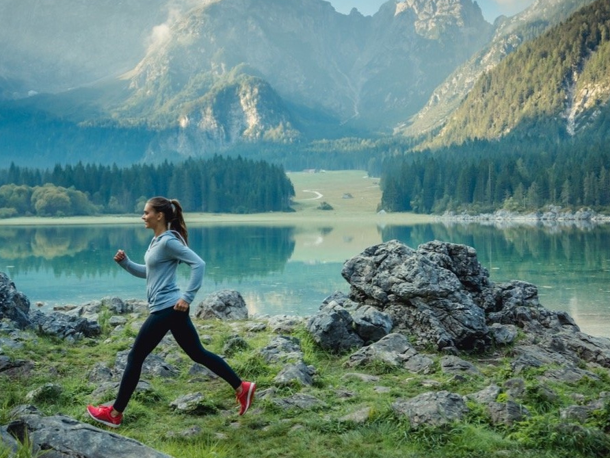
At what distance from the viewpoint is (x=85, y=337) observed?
1898 centimetres

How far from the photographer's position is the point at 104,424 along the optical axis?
33.9 feet

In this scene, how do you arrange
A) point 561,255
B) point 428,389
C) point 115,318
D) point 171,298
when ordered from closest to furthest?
point 171,298
point 428,389
point 115,318
point 561,255

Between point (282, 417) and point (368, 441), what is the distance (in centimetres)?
191

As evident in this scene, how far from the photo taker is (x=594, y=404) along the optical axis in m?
11.1

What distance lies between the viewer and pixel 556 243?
80832 millimetres

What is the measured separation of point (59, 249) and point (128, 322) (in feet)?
193

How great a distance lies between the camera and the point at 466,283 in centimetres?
2105

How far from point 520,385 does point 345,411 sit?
3526mm

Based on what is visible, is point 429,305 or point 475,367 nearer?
point 475,367

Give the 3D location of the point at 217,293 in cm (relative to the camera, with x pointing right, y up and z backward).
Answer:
(-400, -292, -2742)

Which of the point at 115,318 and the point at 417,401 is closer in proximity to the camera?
the point at 417,401

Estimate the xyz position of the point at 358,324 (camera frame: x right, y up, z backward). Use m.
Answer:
(1.53, -2.74, -17.58)

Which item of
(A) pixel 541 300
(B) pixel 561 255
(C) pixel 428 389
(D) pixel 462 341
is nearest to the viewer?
(C) pixel 428 389

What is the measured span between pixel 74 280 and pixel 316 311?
23914 mm

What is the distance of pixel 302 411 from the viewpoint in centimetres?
1120

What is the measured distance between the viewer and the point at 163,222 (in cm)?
1083

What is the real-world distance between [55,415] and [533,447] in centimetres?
686

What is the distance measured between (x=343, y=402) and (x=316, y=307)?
20.4m

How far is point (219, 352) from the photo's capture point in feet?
55.7

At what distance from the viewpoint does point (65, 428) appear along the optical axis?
26.0ft

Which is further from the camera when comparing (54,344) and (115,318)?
(115,318)

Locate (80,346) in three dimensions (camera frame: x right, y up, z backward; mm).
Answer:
(-6594, -3454, -17592)
